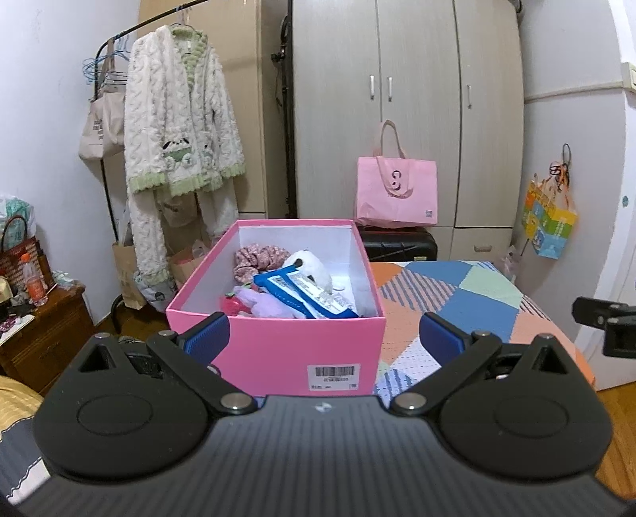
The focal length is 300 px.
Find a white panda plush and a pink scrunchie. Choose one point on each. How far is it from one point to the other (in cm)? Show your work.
White panda plush: at (305, 261), depth ≈ 44.0 cm
Pink scrunchie: at (254, 259), depth ≈ 46.7 cm
Difference across the image ≈ 8.3 cm
Depth difference = 46.7 − 44.0 = 2.7 cm
Distance = √(difference across the image² + depth difference²) = √(8.3² + 2.7²) = 8.7 cm
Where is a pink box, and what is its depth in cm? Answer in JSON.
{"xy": [268, 356], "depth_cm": 25.5}
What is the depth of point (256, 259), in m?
0.468
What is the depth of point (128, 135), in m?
0.730
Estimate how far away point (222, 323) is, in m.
0.126
